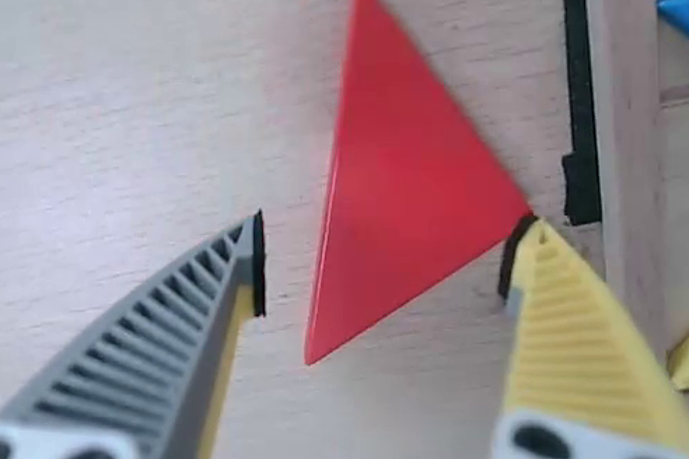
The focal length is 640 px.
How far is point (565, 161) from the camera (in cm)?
14.7
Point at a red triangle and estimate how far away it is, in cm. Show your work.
Pixel: (401, 177)
Opposite edges: (329, 172), (526, 198)
Apparent size = sqrt((526 - 329)^2 + (198 - 172)^2) = 199 px
Physical size ≈ 4.6 cm
Distance = focal length * physical size / apparent size = 640 * 4.6 / 199 = 14.8 cm
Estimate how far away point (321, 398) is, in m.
0.170
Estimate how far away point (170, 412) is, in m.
0.079
